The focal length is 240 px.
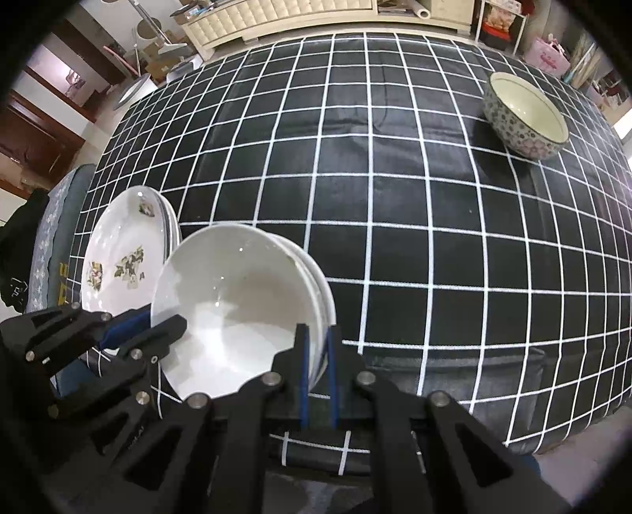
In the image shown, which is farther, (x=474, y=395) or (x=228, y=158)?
(x=228, y=158)

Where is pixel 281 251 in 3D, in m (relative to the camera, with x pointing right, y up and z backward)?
(-0.018, 0.009, -0.122)

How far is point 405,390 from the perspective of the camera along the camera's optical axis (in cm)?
16.1

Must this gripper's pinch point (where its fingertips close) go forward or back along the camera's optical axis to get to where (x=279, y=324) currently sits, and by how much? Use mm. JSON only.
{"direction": "forward", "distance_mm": 27}

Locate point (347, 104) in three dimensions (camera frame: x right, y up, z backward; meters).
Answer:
(0.033, 0.182, -0.221)

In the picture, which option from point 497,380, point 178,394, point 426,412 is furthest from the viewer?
point 497,380

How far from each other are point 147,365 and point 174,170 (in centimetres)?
25.7

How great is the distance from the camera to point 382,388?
0.239 feet

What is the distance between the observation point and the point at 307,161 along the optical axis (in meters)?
0.21

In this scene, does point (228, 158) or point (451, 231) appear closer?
point (451, 231)

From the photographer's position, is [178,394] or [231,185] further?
[231,185]

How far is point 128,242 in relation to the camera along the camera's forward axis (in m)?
0.22

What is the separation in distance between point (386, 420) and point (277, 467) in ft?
0.60

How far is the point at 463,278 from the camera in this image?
0.17m

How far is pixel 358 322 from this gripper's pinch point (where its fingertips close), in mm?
59

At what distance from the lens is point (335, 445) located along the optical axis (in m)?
0.16

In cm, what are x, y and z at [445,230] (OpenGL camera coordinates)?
(10.6, 3.1, -17.8)

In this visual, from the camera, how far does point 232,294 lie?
162 mm

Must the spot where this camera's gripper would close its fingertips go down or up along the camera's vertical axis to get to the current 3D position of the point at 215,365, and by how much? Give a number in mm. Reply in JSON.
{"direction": "down", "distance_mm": 31}

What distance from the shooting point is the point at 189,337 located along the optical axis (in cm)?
14.7

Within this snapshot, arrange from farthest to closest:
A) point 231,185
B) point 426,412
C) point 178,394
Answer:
point 231,185 → point 178,394 → point 426,412

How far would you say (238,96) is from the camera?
0.26 meters

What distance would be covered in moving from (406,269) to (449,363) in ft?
0.27

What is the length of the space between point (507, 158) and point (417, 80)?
0.14 metres

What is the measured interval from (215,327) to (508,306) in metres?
0.23

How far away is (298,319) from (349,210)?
0.331 feet

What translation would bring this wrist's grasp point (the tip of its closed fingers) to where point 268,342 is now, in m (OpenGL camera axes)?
(-0.034, -0.014, -0.028)
